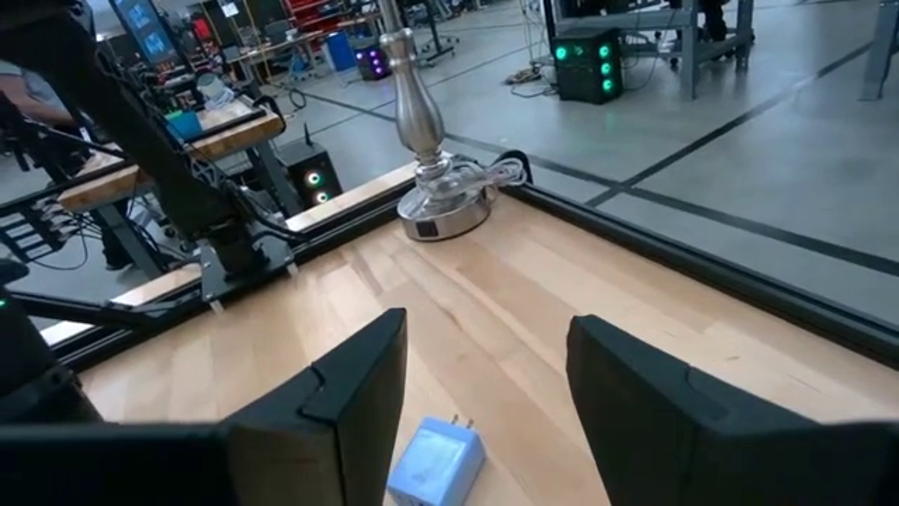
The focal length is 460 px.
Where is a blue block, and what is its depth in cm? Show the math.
Location: (441, 461)
Edge pixels: (404, 451), (471, 485)
Apparent size = sqrt((471 - 404)^2 + (485 - 451)^2) = 75 px
True size ≈ 4.9 cm
Depth = focal length * true size / apparent size = 460 * 4.9 / 75 = 30.1 cm
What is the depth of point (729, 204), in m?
1.939
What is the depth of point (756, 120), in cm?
252.7
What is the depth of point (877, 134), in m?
2.080
